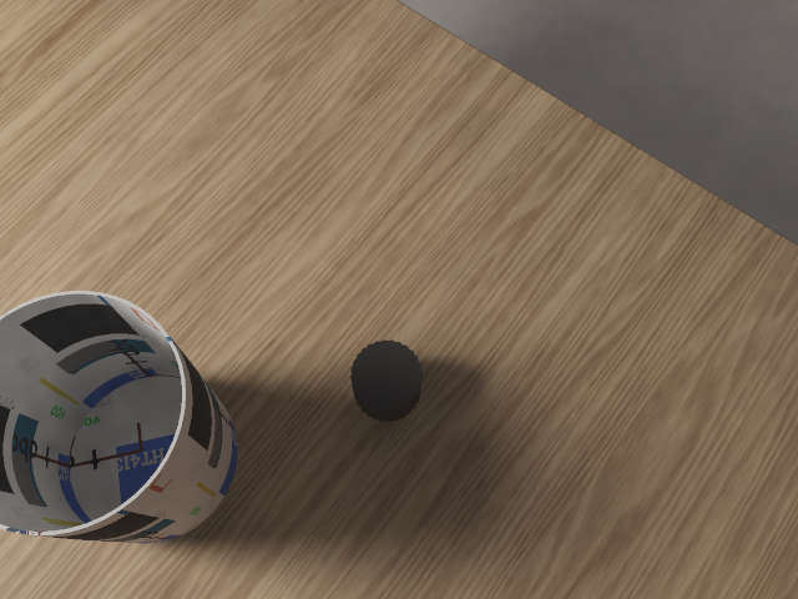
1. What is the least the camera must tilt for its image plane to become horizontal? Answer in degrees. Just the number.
21
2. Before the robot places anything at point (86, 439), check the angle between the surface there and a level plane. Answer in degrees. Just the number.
0
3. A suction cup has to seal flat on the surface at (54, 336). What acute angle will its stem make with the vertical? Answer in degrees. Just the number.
88
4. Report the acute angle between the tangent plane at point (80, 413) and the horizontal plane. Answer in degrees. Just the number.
86
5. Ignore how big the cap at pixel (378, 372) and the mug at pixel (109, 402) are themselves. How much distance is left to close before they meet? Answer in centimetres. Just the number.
6.3
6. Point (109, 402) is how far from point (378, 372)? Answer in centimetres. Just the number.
14.4
